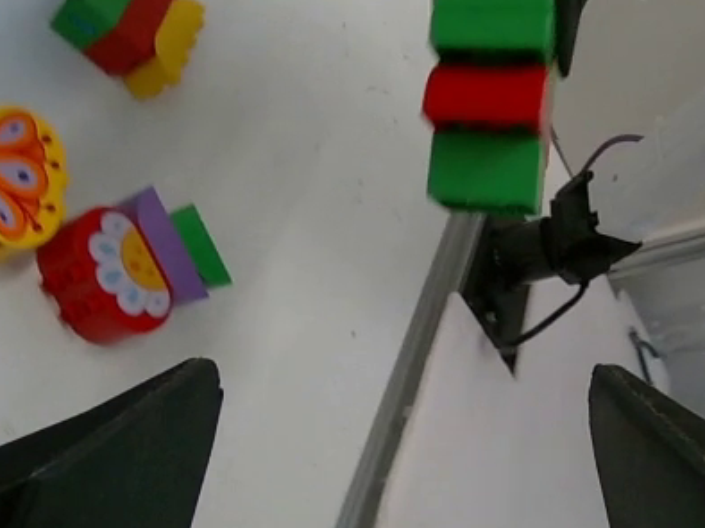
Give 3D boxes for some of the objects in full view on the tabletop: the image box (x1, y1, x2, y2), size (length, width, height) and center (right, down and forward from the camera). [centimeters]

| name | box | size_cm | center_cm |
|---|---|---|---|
| red flower toy block | [38, 188, 231, 345] | [7.7, 5.9, 3.2] | [-11.2, 0.2, 36.2] |

